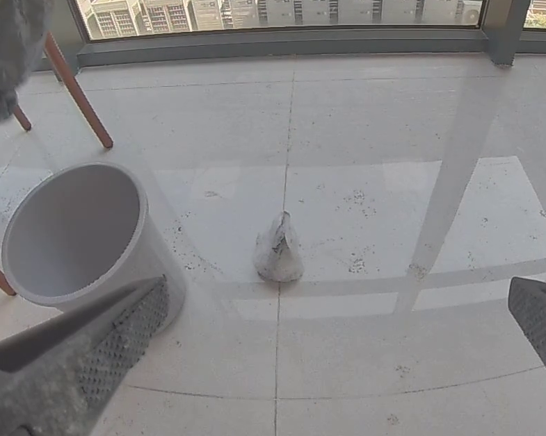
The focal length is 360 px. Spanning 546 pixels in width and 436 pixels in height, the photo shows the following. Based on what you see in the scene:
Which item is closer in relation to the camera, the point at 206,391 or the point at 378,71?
the point at 206,391

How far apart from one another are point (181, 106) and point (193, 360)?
2.186 ft

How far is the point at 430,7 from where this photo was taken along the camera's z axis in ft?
3.056

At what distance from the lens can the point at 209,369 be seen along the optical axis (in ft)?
1.984

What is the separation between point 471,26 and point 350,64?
457 mm

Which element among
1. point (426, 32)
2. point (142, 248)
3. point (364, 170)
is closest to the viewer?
point (142, 248)

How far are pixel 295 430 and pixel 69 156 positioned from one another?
2.721ft

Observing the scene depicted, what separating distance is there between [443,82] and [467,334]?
0.700m

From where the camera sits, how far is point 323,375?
0.573 metres

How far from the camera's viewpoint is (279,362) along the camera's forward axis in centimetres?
59.6

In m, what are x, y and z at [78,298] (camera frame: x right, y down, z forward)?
(-0.222, 0.101, 0.412)

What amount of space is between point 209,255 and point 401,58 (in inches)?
31.71

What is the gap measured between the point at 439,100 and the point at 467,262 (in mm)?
477

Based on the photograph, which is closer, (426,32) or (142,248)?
(142,248)

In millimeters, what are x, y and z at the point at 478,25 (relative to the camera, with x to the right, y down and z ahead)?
(679, -616, 948)

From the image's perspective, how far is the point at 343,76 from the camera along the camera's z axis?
97.2 cm

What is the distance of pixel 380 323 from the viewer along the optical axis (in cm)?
60.1

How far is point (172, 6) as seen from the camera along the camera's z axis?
1.040m

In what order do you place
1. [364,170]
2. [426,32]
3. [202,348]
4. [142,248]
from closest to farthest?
[142,248], [202,348], [364,170], [426,32]

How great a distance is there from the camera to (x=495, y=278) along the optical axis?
0.595 m

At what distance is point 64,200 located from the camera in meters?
0.563

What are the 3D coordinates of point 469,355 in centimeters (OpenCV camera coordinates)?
(30.5, 24.0, 53.9)

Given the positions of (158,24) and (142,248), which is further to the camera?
(158,24)
